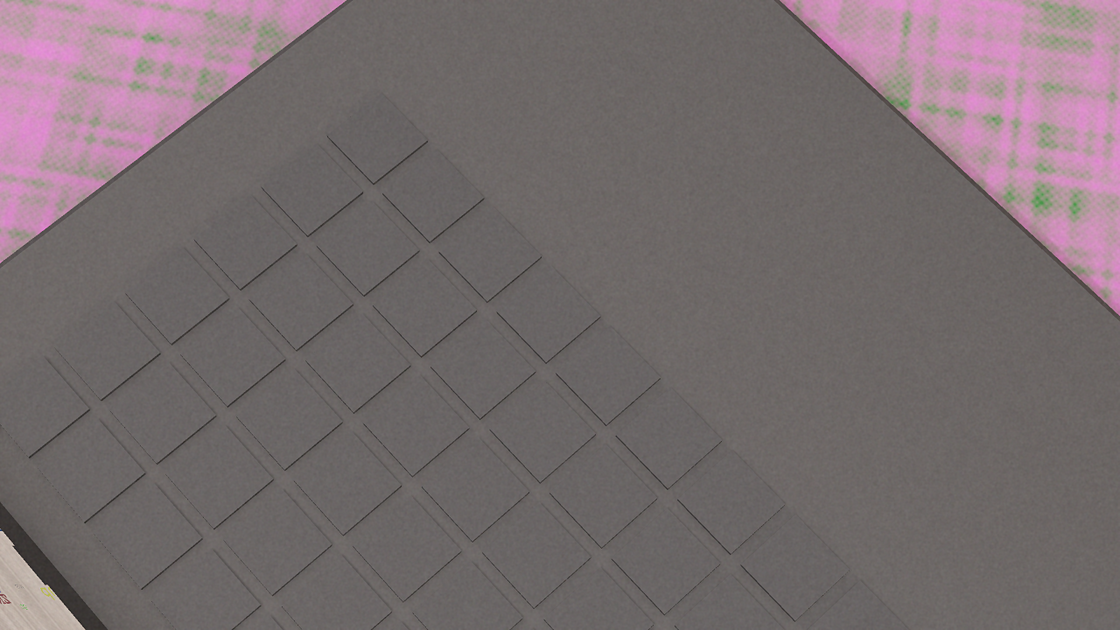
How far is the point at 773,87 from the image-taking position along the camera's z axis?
46.3 cm

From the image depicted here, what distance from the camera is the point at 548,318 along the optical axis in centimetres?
44.0

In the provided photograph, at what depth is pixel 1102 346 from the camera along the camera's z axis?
44.2cm

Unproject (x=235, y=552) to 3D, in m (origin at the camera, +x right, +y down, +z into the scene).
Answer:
(-0.067, 0.049, 0.419)

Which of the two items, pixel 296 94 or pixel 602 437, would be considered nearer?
pixel 602 437

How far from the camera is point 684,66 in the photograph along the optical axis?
465 mm

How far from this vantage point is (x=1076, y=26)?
0.48m

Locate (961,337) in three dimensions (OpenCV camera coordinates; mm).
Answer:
(87, 5, 442)

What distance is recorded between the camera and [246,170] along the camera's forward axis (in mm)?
453

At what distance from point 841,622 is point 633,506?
0.161 ft

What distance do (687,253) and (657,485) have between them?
0.05 metres

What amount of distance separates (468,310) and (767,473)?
73 millimetres

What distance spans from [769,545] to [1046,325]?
8.0cm

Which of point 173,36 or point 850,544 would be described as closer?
point 850,544

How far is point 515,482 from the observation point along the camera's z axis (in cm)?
42.6

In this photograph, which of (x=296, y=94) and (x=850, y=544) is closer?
(x=850, y=544)

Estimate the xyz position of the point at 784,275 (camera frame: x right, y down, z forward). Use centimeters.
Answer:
(4.9, -0.9, 44.6)

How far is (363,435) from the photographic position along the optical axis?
1.412ft

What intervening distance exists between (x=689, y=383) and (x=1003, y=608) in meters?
0.08

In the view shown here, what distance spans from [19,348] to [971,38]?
0.23 metres

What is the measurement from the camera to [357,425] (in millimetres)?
431
